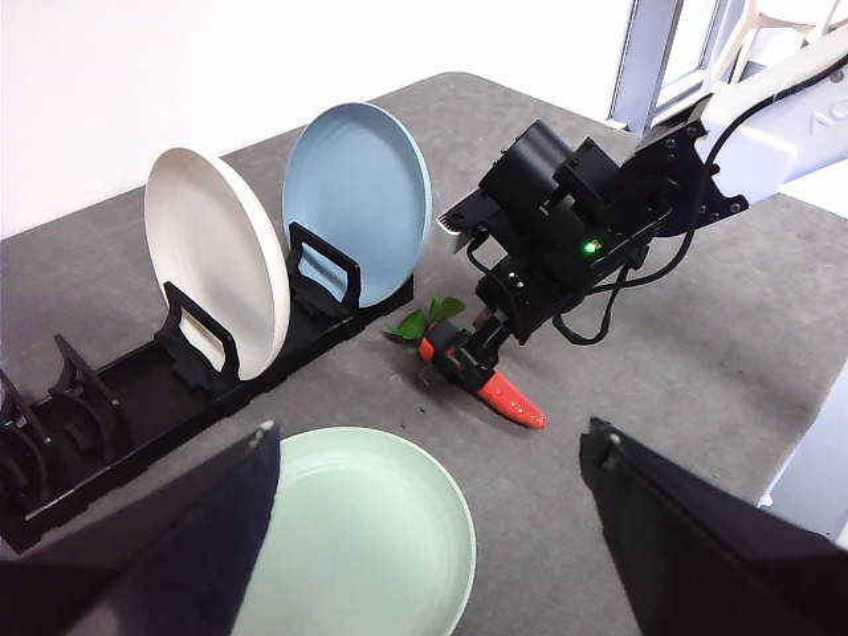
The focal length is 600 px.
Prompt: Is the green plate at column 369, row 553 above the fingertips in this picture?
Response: no

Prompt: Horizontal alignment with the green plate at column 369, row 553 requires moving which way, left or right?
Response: left

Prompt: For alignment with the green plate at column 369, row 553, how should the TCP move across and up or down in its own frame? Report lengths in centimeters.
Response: left 4.7, down 24.3

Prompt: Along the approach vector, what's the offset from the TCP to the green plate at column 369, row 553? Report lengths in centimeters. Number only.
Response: 23.8

